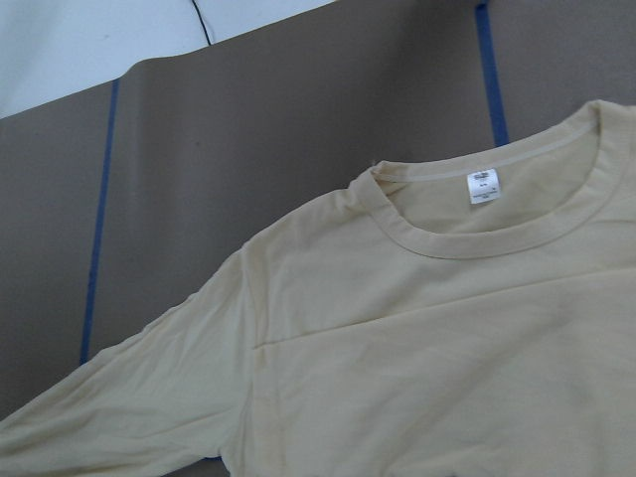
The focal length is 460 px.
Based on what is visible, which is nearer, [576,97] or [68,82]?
[576,97]

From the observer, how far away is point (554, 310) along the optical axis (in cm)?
29.7

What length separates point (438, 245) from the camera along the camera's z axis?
33.8 centimetres

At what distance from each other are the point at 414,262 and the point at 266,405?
0.159 meters

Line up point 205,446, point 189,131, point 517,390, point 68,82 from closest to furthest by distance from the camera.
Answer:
point 517,390
point 205,446
point 189,131
point 68,82

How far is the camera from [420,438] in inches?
12.13

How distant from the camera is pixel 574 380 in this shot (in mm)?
283

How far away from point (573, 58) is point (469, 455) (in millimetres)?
292

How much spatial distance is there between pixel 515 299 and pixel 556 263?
0.036 metres

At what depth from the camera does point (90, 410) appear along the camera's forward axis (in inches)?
16.47

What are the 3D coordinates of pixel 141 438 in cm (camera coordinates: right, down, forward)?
(-15.1, 17.2, 39.1)

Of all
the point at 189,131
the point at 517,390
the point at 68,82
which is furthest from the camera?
the point at 68,82

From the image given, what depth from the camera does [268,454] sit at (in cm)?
34.5

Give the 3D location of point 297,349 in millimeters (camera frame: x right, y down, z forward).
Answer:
(-17, 88, 359)

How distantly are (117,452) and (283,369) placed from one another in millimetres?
172

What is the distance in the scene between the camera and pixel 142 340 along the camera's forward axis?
1.362 ft

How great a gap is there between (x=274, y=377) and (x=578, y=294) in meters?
0.224

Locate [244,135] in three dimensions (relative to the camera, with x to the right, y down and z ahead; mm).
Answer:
(-71, -97, 440)

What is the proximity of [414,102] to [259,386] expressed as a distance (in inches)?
10.30

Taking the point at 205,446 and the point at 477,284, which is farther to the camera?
the point at 205,446

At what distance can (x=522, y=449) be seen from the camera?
0.926ft

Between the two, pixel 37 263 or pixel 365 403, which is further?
pixel 37 263

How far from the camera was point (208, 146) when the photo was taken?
454 mm
